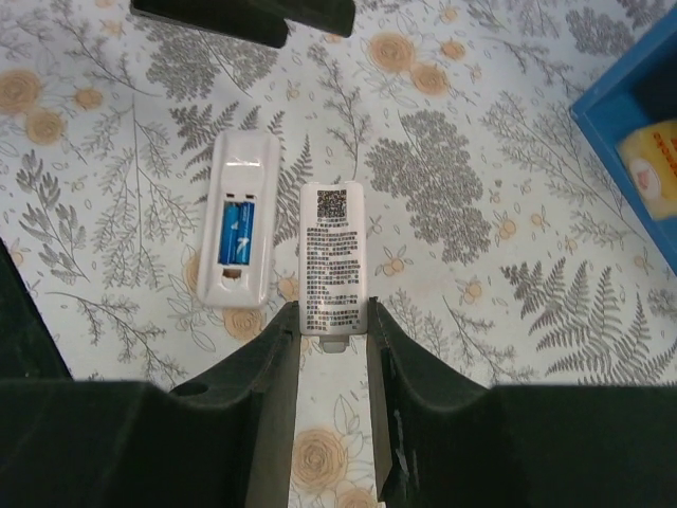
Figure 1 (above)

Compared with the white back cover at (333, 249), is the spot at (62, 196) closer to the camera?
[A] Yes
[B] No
B
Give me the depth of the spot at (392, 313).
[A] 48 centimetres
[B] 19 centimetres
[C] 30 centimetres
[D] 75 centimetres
C
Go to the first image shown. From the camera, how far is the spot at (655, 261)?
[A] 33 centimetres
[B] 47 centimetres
A
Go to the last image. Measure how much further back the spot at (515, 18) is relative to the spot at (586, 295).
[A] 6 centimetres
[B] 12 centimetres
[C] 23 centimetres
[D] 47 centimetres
A
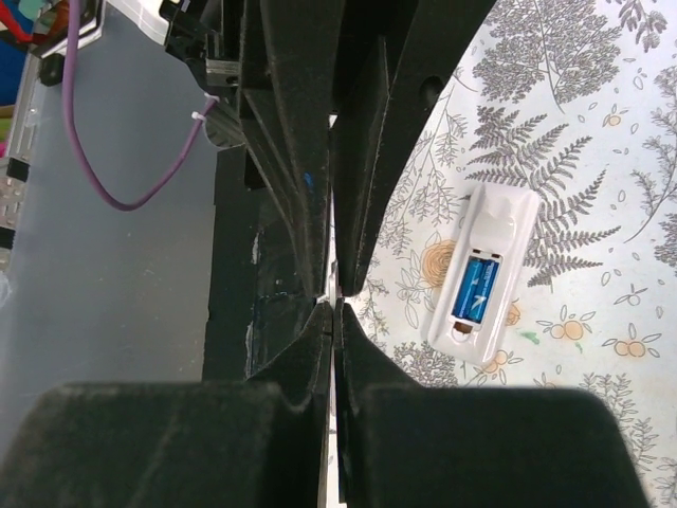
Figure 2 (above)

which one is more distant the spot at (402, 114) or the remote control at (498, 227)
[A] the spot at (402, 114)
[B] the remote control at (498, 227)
B
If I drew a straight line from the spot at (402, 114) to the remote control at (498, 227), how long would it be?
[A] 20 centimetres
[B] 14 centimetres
A
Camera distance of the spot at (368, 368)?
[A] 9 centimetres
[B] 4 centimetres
A
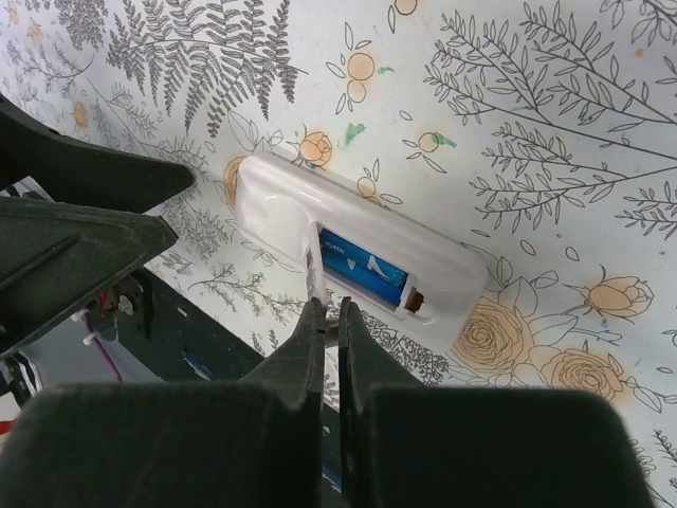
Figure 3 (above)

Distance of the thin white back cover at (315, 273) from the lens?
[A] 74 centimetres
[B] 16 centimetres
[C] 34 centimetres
B
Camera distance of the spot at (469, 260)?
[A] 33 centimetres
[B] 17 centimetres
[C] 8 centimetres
B
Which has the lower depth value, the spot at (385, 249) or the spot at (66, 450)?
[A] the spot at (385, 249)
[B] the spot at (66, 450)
B
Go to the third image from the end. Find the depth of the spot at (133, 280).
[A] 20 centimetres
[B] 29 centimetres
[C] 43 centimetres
B
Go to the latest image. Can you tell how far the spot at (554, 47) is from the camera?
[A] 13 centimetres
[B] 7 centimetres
A
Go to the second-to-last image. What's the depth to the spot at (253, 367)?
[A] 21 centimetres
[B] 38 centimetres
B
